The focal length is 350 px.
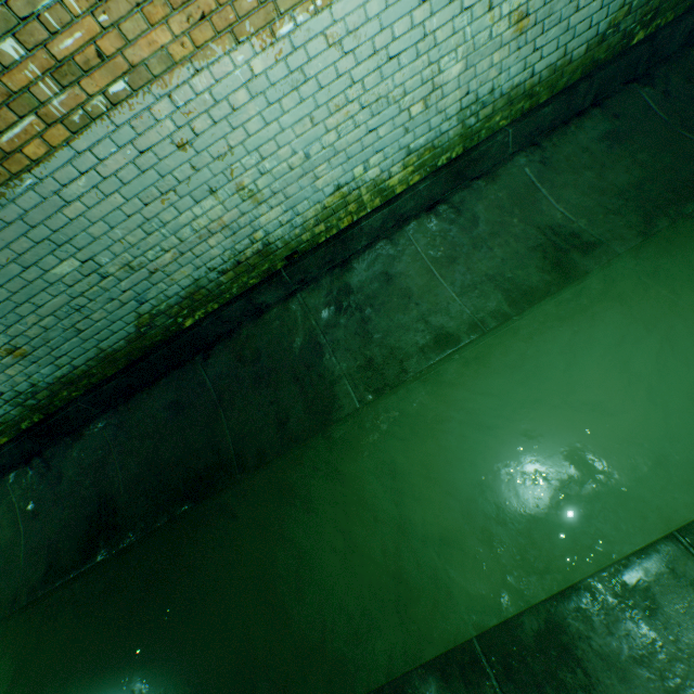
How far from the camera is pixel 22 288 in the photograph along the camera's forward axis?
8.87ft

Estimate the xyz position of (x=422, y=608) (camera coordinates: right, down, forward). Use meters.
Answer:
(0.48, 1.68, 2.23)

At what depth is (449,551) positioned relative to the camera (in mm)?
2336

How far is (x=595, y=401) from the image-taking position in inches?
97.2

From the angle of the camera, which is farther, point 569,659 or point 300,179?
point 300,179

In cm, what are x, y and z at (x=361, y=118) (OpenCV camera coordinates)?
(12, -182, 277)

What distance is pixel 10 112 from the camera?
6.57ft

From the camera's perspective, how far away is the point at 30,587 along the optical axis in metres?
3.31

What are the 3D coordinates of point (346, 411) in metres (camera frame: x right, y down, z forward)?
(0.00, 0.56, 3.03)

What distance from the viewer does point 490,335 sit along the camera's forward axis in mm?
3002

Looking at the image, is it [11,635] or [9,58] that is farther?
[11,635]

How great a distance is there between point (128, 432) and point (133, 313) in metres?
1.30

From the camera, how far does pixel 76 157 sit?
7.45ft

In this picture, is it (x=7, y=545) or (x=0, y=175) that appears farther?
(x=7, y=545)

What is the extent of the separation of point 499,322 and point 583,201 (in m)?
1.45

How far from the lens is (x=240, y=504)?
10.1 feet

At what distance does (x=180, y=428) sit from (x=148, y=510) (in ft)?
2.53

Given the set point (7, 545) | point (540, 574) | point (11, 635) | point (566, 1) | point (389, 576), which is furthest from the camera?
point (7, 545)

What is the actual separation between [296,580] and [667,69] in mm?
5541

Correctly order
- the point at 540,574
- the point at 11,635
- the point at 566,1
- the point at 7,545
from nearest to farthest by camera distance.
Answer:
the point at 540,574 → the point at 566,1 → the point at 11,635 → the point at 7,545

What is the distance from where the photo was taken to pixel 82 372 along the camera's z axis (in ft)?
11.3

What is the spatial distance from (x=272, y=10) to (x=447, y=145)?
1775 mm

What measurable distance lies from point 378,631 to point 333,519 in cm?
75
